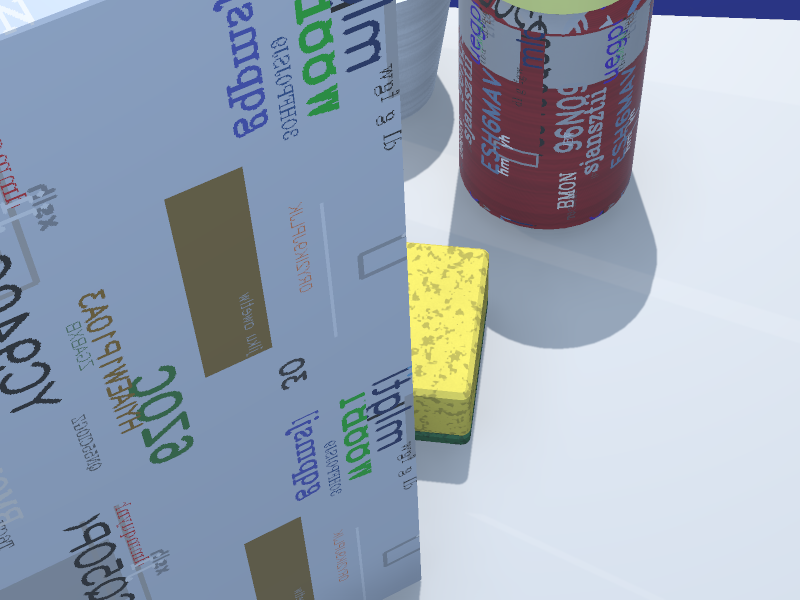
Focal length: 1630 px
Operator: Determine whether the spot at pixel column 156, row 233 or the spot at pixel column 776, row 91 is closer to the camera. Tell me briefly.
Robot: The spot at pixel column 156, row 233 is the nearer one.
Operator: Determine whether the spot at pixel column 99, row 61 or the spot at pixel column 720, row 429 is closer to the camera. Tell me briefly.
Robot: The spot at pixel column 99, row 61 is the nearer one.
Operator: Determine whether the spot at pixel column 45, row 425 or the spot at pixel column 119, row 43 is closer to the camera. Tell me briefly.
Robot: The spot at pixel column 119, row 43 is the nearer one.
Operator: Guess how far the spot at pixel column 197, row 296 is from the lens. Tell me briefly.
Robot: That's 40.5 centimetres.
